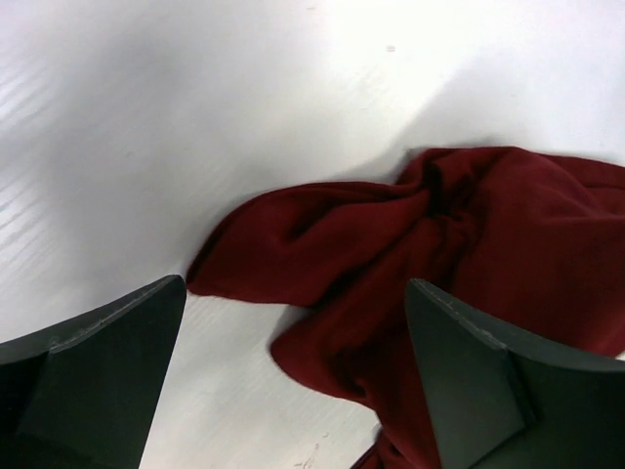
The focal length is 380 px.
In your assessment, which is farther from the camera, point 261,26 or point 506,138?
point 506,138

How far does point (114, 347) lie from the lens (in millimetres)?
97

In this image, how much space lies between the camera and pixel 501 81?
211 mm

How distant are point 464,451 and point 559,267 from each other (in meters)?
0.083

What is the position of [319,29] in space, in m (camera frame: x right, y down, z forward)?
(0.005, -0.087, 0.157)

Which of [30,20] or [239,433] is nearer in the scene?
[30,20]

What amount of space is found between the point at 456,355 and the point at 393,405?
0.316ft

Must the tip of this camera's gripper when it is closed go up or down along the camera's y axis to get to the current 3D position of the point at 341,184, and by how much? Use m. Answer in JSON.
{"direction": "up", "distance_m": 0.043}

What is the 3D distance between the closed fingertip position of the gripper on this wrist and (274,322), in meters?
0.052

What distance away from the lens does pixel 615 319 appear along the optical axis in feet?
0.417

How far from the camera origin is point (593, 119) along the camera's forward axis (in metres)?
0.259

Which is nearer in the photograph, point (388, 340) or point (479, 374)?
point (479, 374)

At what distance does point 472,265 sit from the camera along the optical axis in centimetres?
16.1

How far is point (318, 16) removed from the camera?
0.508ft

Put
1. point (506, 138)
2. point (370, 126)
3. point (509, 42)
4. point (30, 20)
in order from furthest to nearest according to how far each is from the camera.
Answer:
point (506, 138)
point (509, 42)
point (370, 126)
point (30, 20)

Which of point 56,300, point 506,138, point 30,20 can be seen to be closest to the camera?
point 30,20

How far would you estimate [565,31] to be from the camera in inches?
8.70

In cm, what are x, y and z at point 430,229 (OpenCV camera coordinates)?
(5.8, -0.6, 18.2)

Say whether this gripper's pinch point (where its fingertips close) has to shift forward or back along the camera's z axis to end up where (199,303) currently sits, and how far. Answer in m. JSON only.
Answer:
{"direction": "forward", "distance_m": 0.022}

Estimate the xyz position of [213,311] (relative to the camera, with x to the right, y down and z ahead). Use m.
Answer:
(-0.044, 0.032, 0.176)

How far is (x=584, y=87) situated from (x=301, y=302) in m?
0.231

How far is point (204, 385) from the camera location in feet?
0.613

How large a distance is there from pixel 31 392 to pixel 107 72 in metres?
0.106

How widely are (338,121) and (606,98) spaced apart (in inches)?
8.40

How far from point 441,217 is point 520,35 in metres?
0.115

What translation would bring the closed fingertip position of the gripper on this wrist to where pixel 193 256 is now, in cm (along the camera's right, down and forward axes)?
(-4.4, -1.0, 1.4)

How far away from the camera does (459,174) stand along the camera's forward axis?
19.2 centimetres
